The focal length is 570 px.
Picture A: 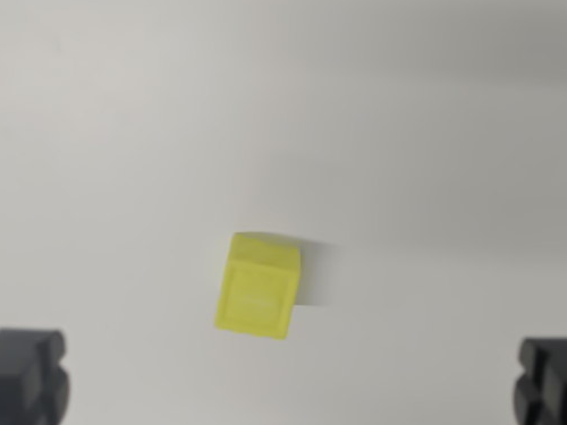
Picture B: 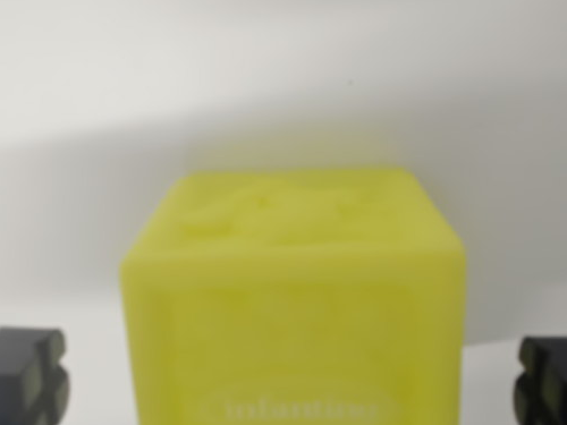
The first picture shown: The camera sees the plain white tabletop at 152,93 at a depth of 16.7 inches.
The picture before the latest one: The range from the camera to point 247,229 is 17.9 inches.
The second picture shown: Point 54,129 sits 5.4 inches from the camera.
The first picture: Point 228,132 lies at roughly 17.0 inches from the camera.
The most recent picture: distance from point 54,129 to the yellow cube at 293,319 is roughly 3.1 inches
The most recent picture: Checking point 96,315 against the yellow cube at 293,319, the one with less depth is the yellow cube at 293,319.
